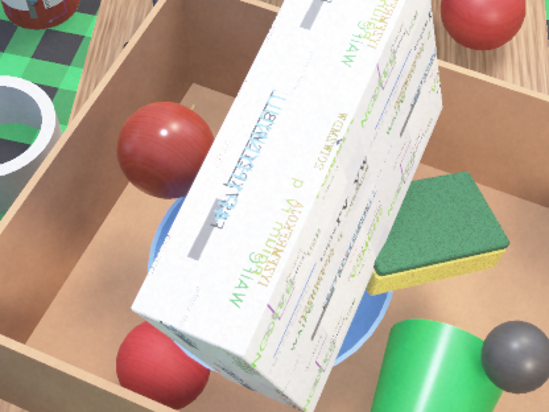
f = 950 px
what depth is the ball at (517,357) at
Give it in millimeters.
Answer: 545 millimetres
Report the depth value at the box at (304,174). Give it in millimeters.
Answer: 427 millimetres
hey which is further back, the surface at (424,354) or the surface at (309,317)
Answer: The surface at (424,354)
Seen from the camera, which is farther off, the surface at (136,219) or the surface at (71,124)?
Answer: The surface at (136,219)
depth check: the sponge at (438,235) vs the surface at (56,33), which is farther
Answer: The surface at (56,33)
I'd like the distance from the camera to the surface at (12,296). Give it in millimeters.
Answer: 626 millimetres
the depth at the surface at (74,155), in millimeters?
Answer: 636 millimetres
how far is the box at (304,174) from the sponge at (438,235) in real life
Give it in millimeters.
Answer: 190 millimetres
